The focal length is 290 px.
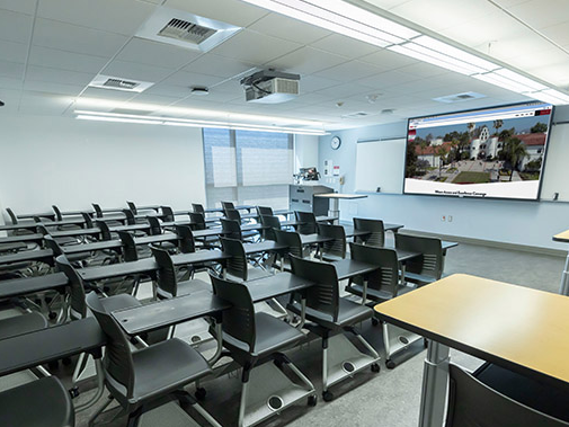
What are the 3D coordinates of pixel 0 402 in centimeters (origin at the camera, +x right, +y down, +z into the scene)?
(-135, 90, 133)

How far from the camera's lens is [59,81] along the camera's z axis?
3522 millimetres

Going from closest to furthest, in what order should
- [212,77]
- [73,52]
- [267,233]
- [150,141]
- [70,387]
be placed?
[70,387]
[73,52]
[212,77]
[267,233]
[150,141]

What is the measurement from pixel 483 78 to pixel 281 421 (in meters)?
3.92

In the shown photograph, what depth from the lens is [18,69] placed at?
10.00 feet

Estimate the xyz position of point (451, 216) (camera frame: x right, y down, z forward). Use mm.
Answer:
(3768, 75, 6977)

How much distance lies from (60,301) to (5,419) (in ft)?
9.37

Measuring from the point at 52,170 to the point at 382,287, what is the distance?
6754mm

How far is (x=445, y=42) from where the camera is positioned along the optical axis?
2361 mm

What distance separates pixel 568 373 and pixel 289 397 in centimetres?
156

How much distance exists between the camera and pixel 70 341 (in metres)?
1.49

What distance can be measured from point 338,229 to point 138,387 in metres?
3.07

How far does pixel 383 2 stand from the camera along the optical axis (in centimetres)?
226

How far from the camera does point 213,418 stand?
1.87m

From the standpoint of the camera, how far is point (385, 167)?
26.4 feet

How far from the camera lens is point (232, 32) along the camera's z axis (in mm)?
2467

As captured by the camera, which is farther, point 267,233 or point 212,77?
point 267,233

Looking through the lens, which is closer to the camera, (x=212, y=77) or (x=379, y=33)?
(x=379, y=33)

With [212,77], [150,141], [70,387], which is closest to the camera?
[70,387]

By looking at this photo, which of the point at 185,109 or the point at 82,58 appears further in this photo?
the point at 185,109

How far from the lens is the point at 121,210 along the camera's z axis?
6079 millimetres

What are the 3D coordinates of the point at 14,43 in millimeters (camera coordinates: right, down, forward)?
(-2385, -1495, 2433)

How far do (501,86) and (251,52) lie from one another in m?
3.08
